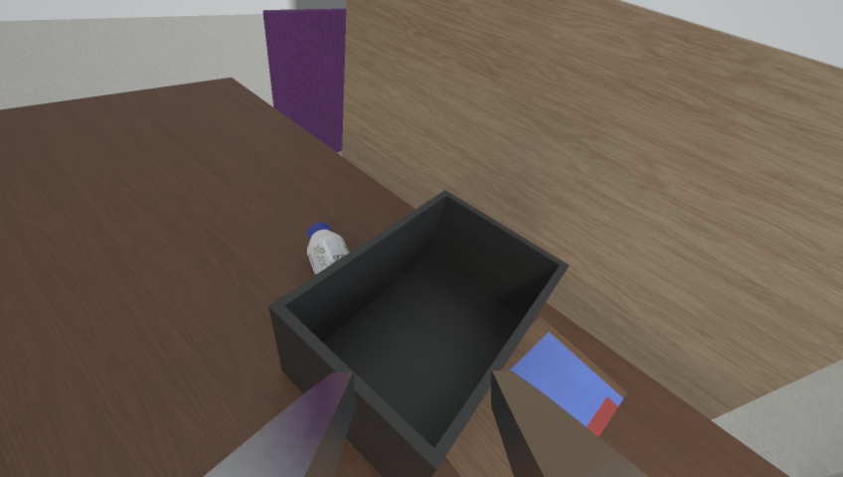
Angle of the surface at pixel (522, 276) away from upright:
0°
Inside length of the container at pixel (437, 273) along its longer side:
22.4 cm
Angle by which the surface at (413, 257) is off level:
90°
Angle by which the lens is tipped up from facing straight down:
47°
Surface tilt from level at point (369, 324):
0°
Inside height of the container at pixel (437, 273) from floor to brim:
10.3 cm
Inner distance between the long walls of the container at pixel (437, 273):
14.8 cm
